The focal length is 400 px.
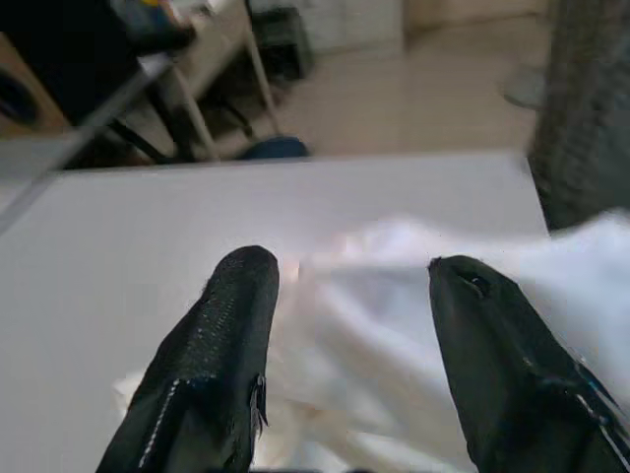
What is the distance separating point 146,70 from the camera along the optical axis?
3.027 feet

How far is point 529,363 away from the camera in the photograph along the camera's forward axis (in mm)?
62

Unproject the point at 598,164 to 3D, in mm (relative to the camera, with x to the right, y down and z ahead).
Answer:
(273, -76, 389)

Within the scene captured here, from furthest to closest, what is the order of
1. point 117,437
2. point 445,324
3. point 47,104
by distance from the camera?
point 47,104, point 445,324, point 117,437

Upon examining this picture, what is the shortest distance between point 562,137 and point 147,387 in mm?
476

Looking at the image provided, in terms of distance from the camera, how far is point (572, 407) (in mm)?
58

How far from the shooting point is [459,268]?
3.42 inches

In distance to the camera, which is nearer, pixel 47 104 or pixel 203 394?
pixel 203 394

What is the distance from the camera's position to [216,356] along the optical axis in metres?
0.060

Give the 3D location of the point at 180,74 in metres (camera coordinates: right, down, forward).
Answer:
(-0.343, -0.410, 0.971)

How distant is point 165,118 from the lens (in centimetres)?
97.9

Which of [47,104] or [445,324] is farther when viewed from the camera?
[47,104]

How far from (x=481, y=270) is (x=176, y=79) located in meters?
1.054

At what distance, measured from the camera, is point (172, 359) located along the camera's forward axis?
61mm

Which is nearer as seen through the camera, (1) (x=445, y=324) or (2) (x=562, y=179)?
(1) (x=445, y=324)

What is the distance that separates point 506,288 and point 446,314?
0.64 inches

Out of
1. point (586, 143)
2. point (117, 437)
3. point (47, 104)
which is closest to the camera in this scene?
point (117, 437)

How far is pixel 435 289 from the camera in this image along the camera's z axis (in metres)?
0.097

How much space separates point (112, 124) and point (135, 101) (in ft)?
0.283

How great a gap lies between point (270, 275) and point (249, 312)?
20 millimetres

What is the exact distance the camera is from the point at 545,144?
17.55 inches

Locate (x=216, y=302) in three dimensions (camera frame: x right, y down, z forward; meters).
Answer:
(-0.018, 0.011, 0.070)

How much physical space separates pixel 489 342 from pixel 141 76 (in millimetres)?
1010
